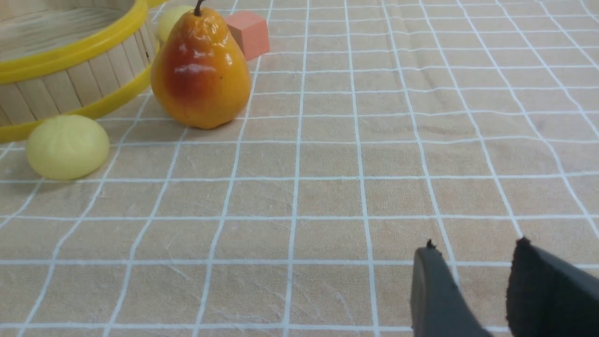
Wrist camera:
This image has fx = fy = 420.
1. Which is farther from the spot the photo was taken from, the spot at pixel (185, 191) or the spot at pixel (348, 68)?
The spot at pixel (348, 68)
2. closer one? the spot at pixel (494, 238) / the spot at pixel (209, 46)
The spot at pixel (494, 238)
3. What's the length of the vector from the spot at pixel (185, 191) to the spot at pixel (405, 36)?
12.4 inches
